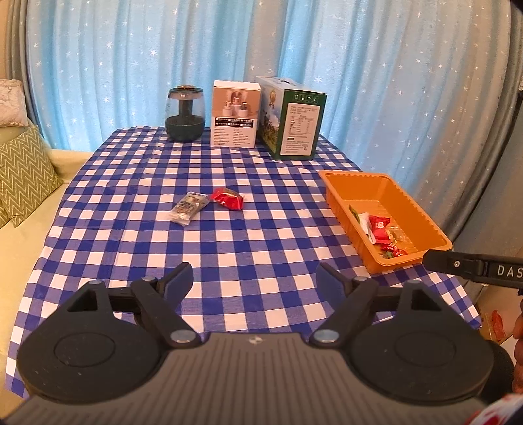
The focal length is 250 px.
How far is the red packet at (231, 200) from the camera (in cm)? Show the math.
Real span ≈ 6.5 cm
Endpoints: (214, 190), (242, 206)
Apparent span = √((242 - 214)² + (206 - 190)²) = 32 px
Distance from the camera = focal length · real span / apparent span = 250 · 6.5 / 32 = 50.8 cm
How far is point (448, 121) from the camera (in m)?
0.862
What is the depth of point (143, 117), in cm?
96.9
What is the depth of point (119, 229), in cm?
38.9
